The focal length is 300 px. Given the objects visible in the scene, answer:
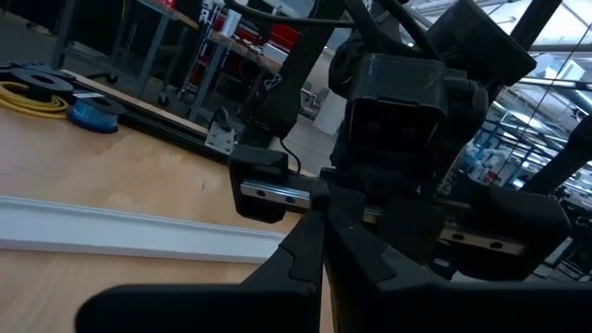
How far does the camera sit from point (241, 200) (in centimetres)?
20.6

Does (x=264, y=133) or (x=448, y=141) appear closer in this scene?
(x=448, y=141)

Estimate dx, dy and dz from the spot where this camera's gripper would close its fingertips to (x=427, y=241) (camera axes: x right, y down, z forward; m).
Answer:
(0.061, 0.021, 0.054)

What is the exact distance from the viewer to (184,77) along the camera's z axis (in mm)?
3438

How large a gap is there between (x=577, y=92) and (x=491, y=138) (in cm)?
113.6

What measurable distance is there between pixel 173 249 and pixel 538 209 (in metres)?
0.276

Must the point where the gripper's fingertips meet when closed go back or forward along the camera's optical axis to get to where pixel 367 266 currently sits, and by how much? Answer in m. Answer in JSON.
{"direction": "back", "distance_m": 0.045}

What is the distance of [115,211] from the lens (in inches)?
11.03

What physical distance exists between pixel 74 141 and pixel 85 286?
0.240m

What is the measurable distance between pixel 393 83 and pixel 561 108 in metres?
5.541

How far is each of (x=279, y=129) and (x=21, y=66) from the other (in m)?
0.391

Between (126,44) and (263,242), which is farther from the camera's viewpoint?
(126,44)

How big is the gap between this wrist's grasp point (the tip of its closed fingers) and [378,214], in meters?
0.075

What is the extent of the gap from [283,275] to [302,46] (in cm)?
47.8

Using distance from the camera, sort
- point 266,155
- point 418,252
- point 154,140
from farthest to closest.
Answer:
1. point 154,140
2. point 266,155
3. point 418,252

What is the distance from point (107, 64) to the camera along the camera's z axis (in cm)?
258.3

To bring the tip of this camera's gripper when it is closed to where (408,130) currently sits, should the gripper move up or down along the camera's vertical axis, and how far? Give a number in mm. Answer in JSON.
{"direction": "up", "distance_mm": 40}

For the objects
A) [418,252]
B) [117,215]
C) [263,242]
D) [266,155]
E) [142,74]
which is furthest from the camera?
[142,74]

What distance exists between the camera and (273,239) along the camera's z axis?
1.236 feet

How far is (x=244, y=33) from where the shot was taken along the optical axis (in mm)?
3247

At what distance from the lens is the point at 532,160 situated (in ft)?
14.157

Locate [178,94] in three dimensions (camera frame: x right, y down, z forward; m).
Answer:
(-1.378, -0.862, 3.462)

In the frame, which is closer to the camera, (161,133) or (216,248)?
(216,248)

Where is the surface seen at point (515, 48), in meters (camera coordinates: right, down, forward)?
(0.135, -0.075, 0.184)

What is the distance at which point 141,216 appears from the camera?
29.2 cm

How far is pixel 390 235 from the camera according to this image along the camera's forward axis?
0.165 m

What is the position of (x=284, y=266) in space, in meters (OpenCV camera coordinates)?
(-0.003, 0.021, 0.064)
